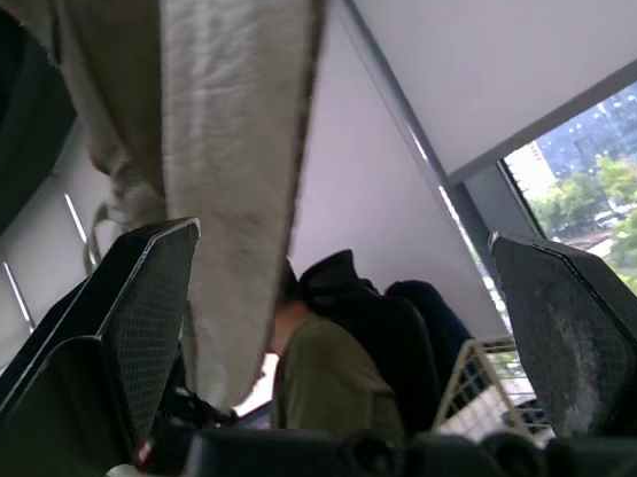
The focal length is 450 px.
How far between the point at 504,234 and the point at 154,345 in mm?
79

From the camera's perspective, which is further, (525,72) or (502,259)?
(525,72)

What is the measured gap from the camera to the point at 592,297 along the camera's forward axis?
7.1cm

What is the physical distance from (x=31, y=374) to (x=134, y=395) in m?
0.02

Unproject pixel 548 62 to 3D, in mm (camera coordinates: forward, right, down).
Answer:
(881, 461, -354)

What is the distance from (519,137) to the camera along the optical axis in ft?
3.15

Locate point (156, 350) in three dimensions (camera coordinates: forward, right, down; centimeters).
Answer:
(7.9, -2.9, 2.0)

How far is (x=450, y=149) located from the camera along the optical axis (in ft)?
3.53

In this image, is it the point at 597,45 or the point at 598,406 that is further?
the point at 597,45

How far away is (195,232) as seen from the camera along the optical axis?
10.9 centimetres

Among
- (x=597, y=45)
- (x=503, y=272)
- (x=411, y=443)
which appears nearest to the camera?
(x=411, y=443)

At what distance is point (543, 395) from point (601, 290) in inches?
0.94

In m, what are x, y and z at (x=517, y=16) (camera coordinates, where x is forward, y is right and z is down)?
(0.896, 0.407, -0.456)

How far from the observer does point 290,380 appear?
83.8cm

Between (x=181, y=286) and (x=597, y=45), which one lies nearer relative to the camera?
(x=181, y=286)

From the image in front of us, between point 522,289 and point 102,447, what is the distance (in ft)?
0.27

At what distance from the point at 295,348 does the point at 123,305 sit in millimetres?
815

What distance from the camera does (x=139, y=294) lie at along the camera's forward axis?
0.07 metres

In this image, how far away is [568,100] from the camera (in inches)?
34.46

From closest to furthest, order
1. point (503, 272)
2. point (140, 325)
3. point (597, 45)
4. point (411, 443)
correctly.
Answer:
point (411, 443)
point (140, 325)
point (503, 272)
point (597, 45)

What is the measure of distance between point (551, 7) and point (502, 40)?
0.354ft

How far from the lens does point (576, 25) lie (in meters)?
0.82

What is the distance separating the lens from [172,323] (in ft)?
0.29
